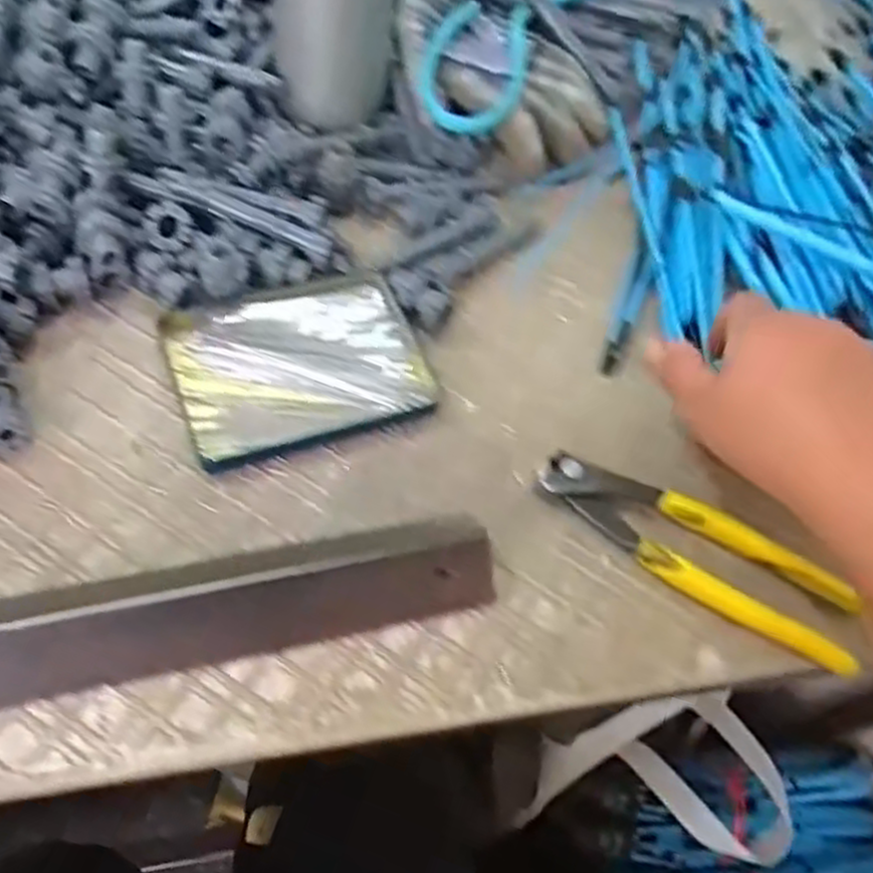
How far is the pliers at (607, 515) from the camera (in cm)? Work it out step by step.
Edges: (534, 483), (859, 664)
Real size across the view ~ 17.8 cm
Size in pixels = sqrt((859 - 534)**2 + (664 - 483)**2) = 372 px
Focal length ~ 770 px
Distance from the camera = focal length * real size / size in pixels = 770 * 17.8 / 372 = 36.8 cm
